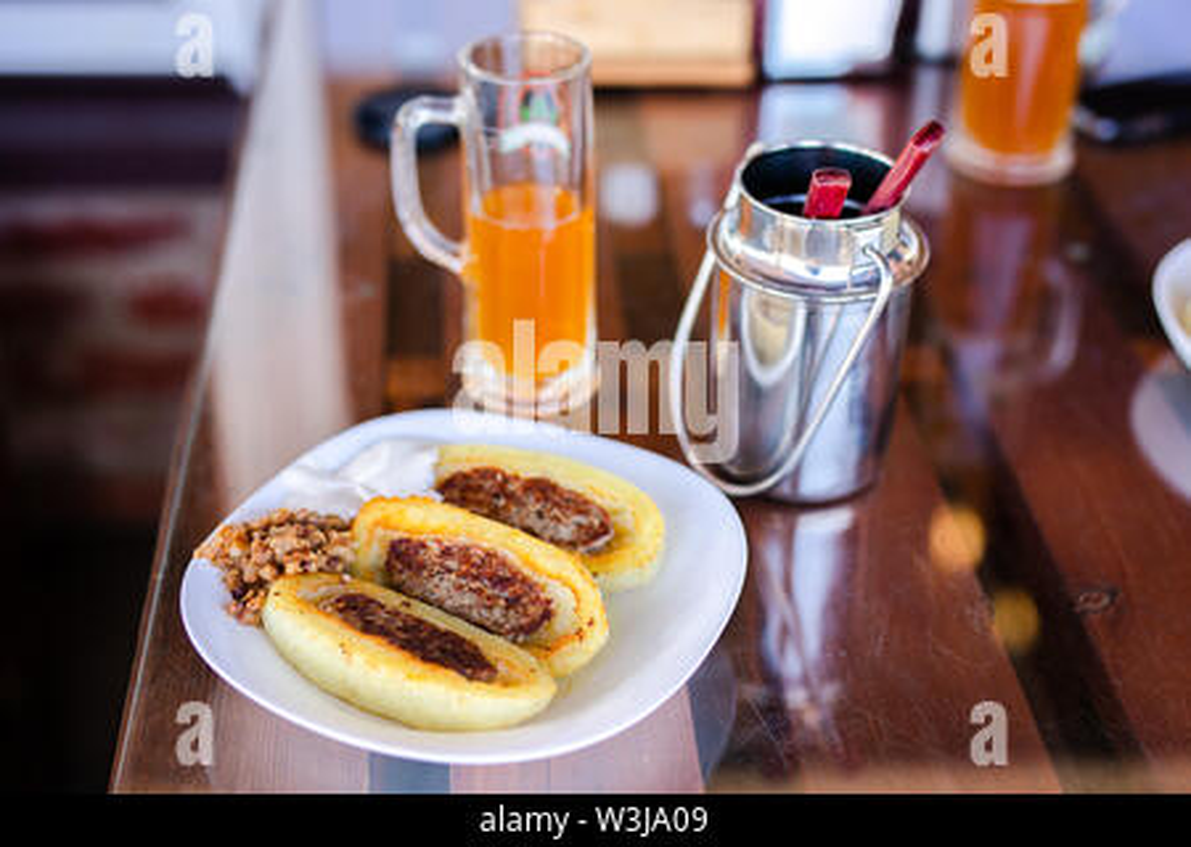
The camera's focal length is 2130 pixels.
<question>Which is closer to the camera if you compare the pile of bacon bits and the glass mug @ column 517, row 218? Reply in plain English.</question>
<answer>Depth-wise, of the pile of bacon bits and the glass mug @ column 517, row 218, the nearer is the pile of bacon bits.</answer>
<question>Quick one: the stainless steel container nearer the lens than the surface at column 887, row 14? (yes/no)</question>
<answer>yes</answer>
<question>distance between the glass mug @ column 517, row 218 and the pile of bacon bits @ column 276, row 554? Reply in plain English.</question>
<answer>The vector from the glass mug @ column 517, row 218 to the pile of bacon bits @ column 276, row 554 has a length of 10.3 inches.</answer>
<question>At what distance from the camera does the fried potato dumpling @ column 403, row 655 appear? Reply in plain English.</question>
<answer>The distance from the camera to the fried potato dumpling @ column 403, row 655 comes out to 36.0 inches.</answer>
<question>What depth does the camera see the white plate @ column 586, row 697 at? Reply in plain English.</question>
<answer>The depth at the white plate @ column 586, row 697 is 36.8 inches.</answer>
<question>Along the optical axis, what's the offset from the surface at column 1046, row 334 to the surface at column 639, row 128? Reply in plain English.</question>
<answer>The surface at column 639, row 128 sits deeper in the scene than the surface at column 1046, row 334, by 9.0 inches.</answer>
